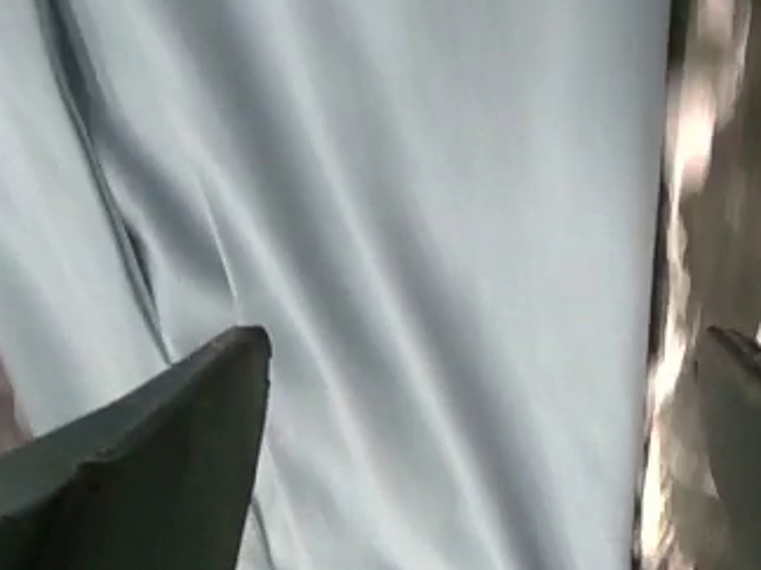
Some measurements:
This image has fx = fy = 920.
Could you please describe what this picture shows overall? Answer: The view is a close-up, somewhat blurry look at a smooth piece of material with soft diagonal folds. Dark gripper fingers reach in from the lower left and the right edge. Along the right side there is a brownish area with bright, shiny highlights.
Verify: TCP axis passes within 50 millimeters of the point seen at (367, 130). Answer: Yes
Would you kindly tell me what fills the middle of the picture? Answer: Pale grey-blue fabric
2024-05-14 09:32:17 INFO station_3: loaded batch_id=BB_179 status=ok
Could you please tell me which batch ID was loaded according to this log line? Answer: The batch ID loaded was BB_179.
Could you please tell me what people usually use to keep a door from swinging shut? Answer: A doorstop
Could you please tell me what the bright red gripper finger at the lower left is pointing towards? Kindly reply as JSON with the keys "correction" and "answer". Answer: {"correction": "The gripper finger at the lower left is dark, not bright red.", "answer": "It points towards the folded cloth."}
